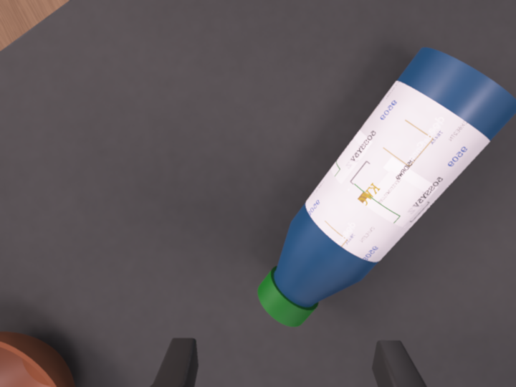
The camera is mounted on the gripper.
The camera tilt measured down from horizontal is 68 deg.
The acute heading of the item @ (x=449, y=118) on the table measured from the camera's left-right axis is 58 deg.
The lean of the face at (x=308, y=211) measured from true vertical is 26 deg.
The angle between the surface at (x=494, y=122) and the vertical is 50 deg.
